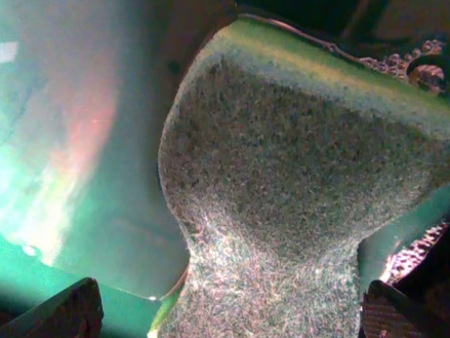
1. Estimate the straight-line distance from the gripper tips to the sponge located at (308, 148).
Approximately 0.051 m.
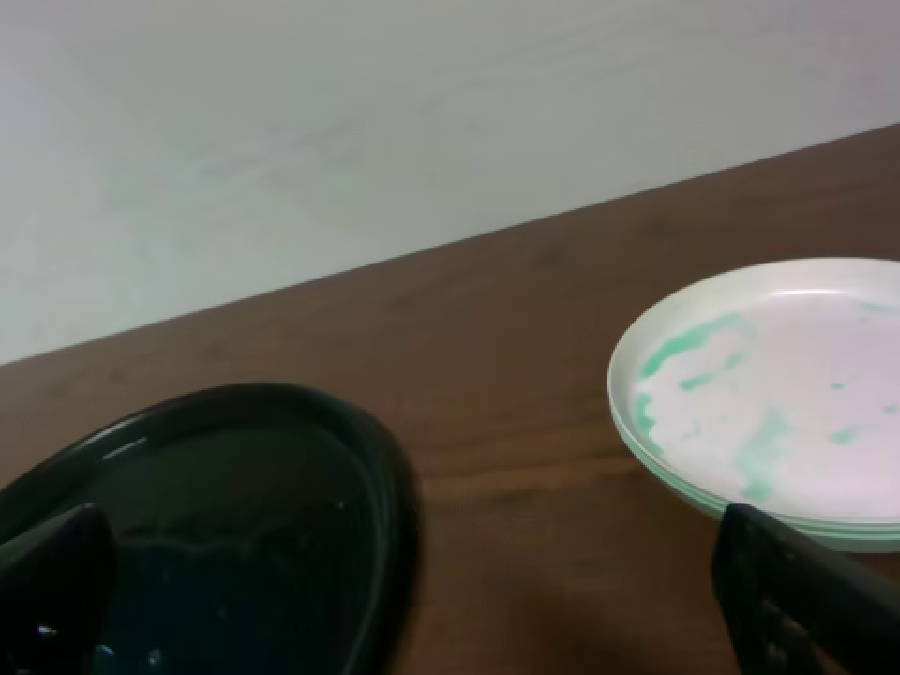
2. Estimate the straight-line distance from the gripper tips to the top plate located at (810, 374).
Approximately 0.293 m.
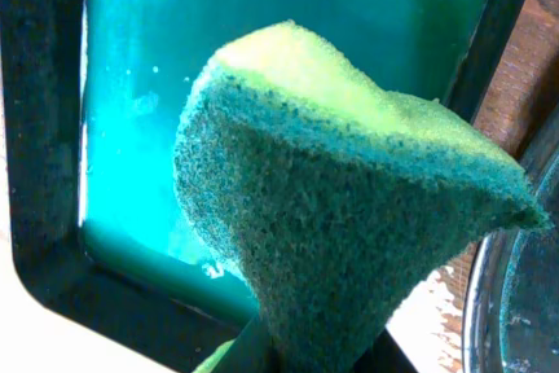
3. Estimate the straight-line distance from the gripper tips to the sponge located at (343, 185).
Approximately 0.046 m.
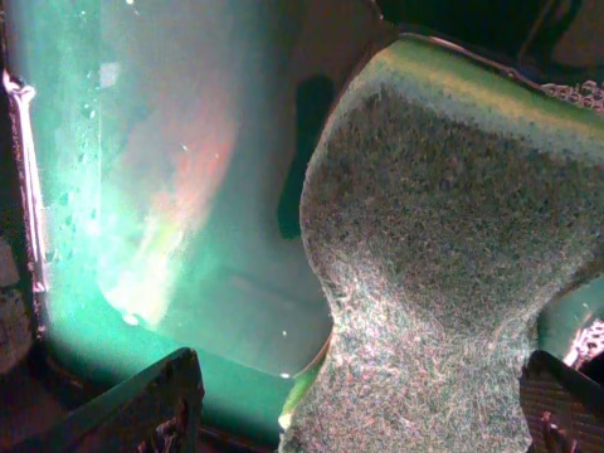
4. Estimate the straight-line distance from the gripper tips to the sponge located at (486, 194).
Approximately 0.053 m.
